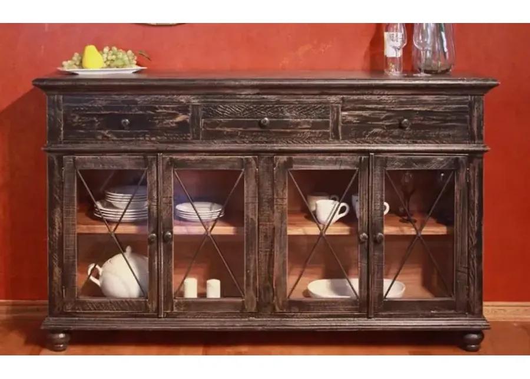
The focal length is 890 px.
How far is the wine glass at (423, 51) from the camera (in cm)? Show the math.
Opposite edges: (422, 23), (421, 73)
Physical span ≈ 18.6 cm
Span in the image = √((422 − 421)² + (73 − 23)²) = 50 px
Distance = focal length × physical span / span in the image = 890 × 18.6 / 50 = 331.1 cm
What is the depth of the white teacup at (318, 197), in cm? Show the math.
Opposite edges: (309, 209), (337, 195)
Physical span ≈ 10.6 cm
Span in the image = √((337 − 309)² + (209 − 195)²) = 31 px
Distance = focal length × physical span / span in the image = 890 × 10.6 / 31 = 304.3 cm
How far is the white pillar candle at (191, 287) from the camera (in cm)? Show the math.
Opposite edges: (190, 277), (190, 298)
Physical span ≈ 7.4 cm
Span in the image = 298 − 277 = 21 px
Distance = focal length × physical span / span in the image = 890 × 7.4 / 21 = 313.6 cm
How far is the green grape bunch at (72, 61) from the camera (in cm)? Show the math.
Opposite edges: (61, 62), (81, 62)
Physical span ≈ 7.1 cm
Span in the image = 81 − 61 = 20 px
Distance = focal length × physical span / span in the image = 890 × 7.1 / 20 = 315.9 cm
